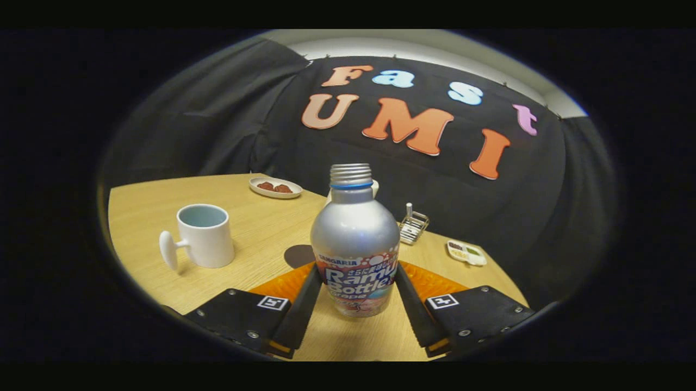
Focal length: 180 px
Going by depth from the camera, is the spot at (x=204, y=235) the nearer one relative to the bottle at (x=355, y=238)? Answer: No.
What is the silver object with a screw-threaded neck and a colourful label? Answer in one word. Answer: Bottle
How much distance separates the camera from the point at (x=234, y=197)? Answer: 0.428 meters.
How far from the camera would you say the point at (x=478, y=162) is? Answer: 0.626 meters.
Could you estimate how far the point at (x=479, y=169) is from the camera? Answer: 0.631 meters.
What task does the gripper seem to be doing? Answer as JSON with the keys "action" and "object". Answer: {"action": "grasping", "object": "silver bottle"}
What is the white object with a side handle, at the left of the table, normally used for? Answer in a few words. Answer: Holding drinks
